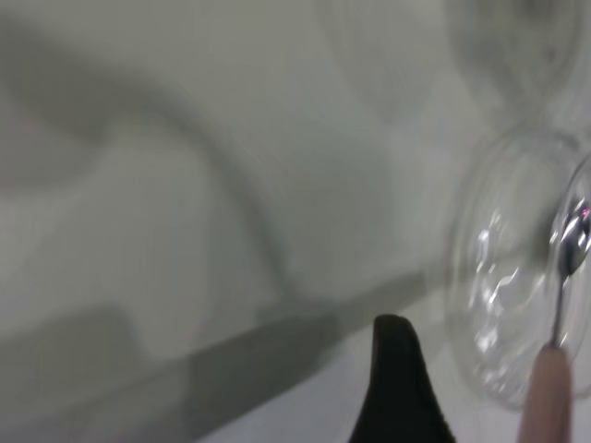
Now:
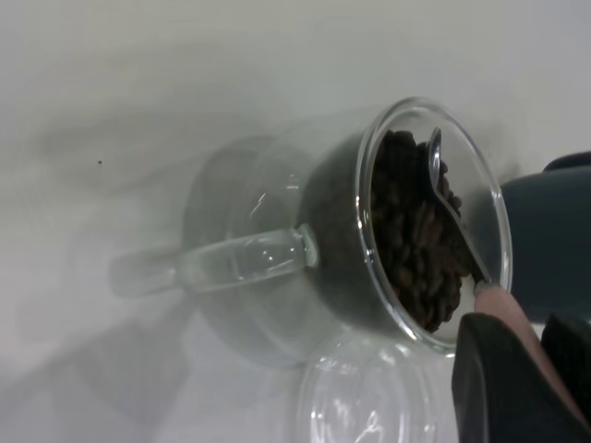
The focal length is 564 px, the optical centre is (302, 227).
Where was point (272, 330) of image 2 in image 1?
[492, 79]
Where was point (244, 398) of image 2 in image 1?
[447, 142]
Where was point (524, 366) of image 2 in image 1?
on the gripper
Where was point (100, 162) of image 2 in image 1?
out of view
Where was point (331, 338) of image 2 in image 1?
[540, 131]
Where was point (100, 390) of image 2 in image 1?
[312, 17]
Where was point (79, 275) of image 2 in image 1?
out of view
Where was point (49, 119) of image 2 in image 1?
out of view
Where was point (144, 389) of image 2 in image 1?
[357, 54]
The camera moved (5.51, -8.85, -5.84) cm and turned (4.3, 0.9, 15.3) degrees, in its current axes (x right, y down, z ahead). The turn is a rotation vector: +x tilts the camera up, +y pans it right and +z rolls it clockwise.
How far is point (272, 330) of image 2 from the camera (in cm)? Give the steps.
Match in image 1: (492, 79)
Lens distortion: small
With the camera's turn undone = (492, 79) rotated by (-4.3, -0.9, -15.3) degrees = (440, 81)
Shift in y = 81 - 330 = -249 px
Pixels from centre = 81 - 227 = -146 px
Depth = (focal length * move down - pixels from centre * move ahead) / shift = (564 * (-8.85) - (-146) * (-5.84)) / (-249) = (-4991.4 - 852.64) / (-249) = -5844.04 / (-249) = 23.5 cm
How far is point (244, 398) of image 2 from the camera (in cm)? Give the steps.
Match in image 1: (447, 142)
Lens distortion: small
With the camera's turn undone = (447, 142) rotated by (-4.3, -0.9, -15.3) degrees = (415, 151)
Shift in y = 151 - 398 = -247 px
Pixels from centre = 151 - 227 = -76 px
Depth = (focal length * move down - pixels from centre * move ahead) / shift = (564 * (-8.85) - (-76) * (-5.84)) / (-247) = (-4991.4 - 443.84) / (-247) = -5435.24 / (-247) = 22.0 cm
